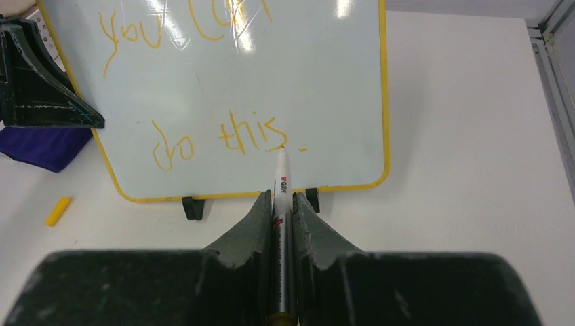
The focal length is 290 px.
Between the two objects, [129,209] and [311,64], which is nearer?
[311,64]

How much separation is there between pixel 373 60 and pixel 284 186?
18.7cm

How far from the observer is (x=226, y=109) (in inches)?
13.10

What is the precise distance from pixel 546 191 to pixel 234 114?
0.399 metres

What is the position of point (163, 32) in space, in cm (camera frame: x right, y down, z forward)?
(-13.2, -14.1, 31.4)

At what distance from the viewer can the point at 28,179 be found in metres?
0.439

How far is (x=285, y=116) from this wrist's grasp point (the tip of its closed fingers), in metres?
0.183

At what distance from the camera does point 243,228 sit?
0.095 metres

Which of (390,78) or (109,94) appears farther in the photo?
(390,78)

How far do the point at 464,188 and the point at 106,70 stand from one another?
1.501 feet

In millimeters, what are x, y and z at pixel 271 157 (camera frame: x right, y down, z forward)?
(-17, -8, 343)

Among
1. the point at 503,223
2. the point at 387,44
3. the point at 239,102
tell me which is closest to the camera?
the point at 239,102

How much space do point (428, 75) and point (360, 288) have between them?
53.1 cm

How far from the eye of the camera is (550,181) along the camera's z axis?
1.223ft

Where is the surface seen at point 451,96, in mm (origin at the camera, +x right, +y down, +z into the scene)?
(260, -107, 459)

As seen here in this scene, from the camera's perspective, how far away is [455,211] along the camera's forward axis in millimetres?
362

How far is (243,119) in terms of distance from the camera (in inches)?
13.07

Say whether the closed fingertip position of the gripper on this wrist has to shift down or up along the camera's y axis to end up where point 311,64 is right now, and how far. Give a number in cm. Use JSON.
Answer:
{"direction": "up", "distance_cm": 11.5}

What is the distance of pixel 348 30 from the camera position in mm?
268

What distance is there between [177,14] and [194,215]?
0.763 ft

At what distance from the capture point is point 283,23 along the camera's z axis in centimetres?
28.2

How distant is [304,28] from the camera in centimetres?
27.9

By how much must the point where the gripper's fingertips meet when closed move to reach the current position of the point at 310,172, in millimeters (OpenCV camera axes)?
(30, -7, 190)

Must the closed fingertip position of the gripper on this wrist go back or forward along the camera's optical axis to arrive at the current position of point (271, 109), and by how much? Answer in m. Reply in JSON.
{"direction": "forward", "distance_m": 0.170}

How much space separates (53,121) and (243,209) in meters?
0.236

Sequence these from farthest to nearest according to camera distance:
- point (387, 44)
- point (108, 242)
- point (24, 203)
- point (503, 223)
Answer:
point (387, 44) → point (24, 203) → point (108, 242) → point (503, 223)
